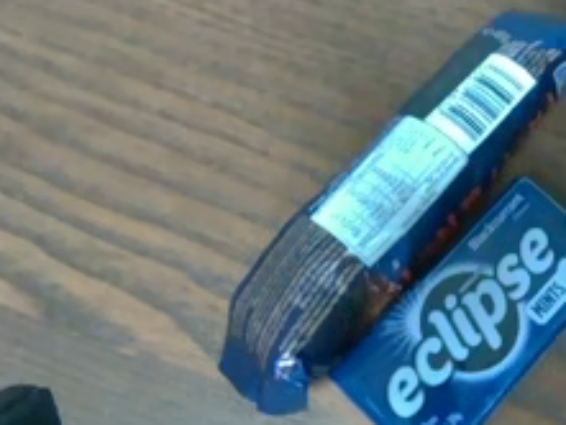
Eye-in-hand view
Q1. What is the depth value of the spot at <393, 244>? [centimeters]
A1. Approximately 22.5 centimeters

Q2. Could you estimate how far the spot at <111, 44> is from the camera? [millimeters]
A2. Approximately 282 millimeters

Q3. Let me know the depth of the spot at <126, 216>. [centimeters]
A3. Approximately 26.5 centimeters

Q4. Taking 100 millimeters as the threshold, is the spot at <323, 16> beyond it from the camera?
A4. Yes

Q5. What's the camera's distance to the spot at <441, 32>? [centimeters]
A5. Approximately 26.5 centimeters

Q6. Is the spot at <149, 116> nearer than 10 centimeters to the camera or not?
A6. No

